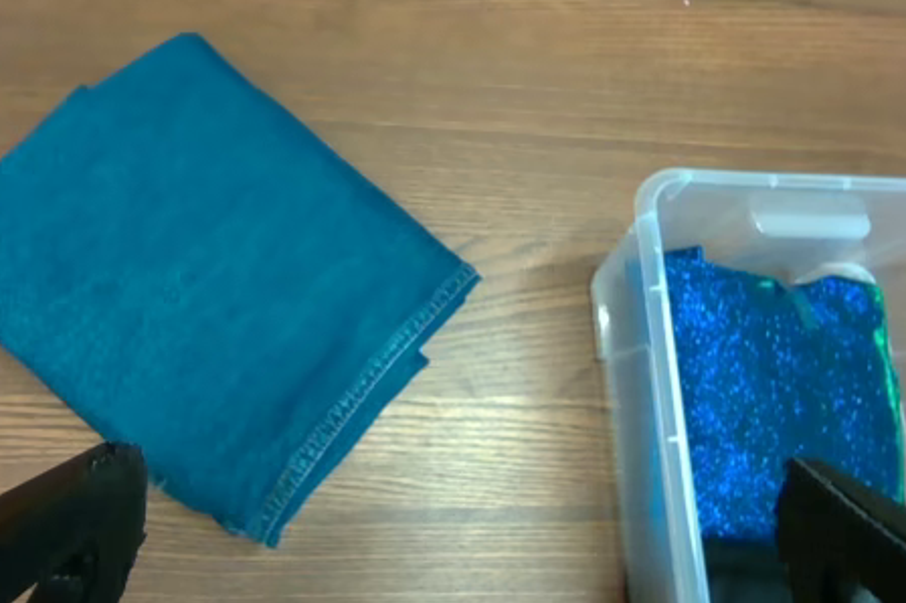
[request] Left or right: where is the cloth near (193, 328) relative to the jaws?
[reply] In this image, the cloth sits on the gripper's left.
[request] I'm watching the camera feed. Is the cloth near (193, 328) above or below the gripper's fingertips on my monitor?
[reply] The cloth near (193, 328) appears above the gripper's fingertips in the image.
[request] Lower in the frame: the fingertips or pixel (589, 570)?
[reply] Pixel (589, 570) is lower in the frame.
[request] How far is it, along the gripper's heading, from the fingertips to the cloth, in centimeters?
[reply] The forward distance from the fingertips along the gripper's pointing direction to the cloth is 26.1 centimetres.
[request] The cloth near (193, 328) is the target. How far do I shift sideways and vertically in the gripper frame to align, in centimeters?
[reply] Aligning the claw with the cloth near (193, 328) in the gripper frame takes 16.0 centimetres left and 14.5 centimetres down.
